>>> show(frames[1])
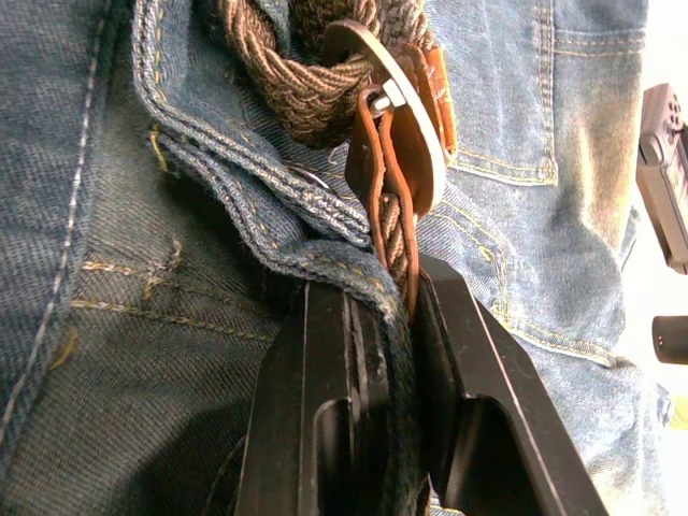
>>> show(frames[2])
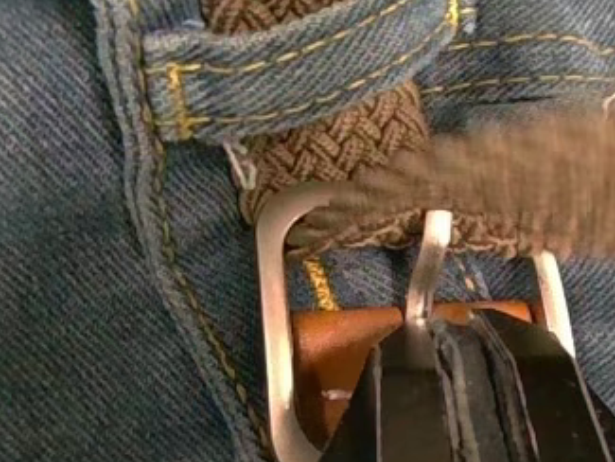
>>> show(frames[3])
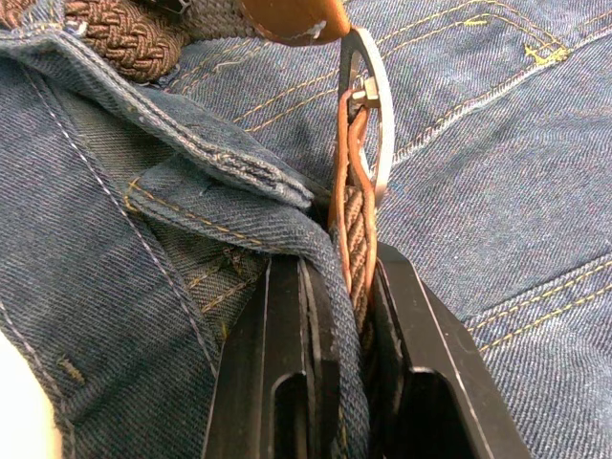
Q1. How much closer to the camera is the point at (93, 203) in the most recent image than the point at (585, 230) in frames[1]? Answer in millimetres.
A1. 124

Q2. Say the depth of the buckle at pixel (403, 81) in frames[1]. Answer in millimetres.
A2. 79

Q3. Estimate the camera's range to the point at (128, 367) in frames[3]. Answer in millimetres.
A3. 86

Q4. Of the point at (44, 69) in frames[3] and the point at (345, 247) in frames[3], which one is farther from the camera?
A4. point at (44, 69) in frames[3]

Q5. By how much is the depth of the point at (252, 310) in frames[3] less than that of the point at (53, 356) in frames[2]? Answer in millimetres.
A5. 33

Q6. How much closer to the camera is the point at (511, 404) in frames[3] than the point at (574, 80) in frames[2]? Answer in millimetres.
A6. 25

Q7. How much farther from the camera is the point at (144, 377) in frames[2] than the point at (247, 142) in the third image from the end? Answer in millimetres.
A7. 22

